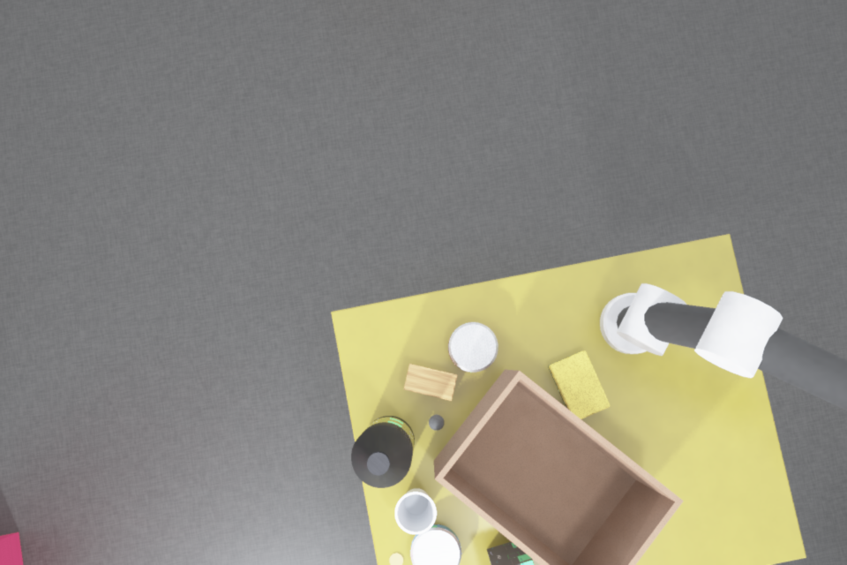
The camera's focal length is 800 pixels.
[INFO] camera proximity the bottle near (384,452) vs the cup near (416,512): bottle
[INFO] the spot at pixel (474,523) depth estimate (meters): 1.36
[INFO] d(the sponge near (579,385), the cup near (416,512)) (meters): 0.35
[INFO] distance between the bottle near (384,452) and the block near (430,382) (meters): 0.28
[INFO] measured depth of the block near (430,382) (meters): 1.35
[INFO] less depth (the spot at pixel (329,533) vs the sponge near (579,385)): sponge near (579,385)
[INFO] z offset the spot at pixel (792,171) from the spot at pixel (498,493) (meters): 0.82
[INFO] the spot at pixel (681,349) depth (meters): 1.39
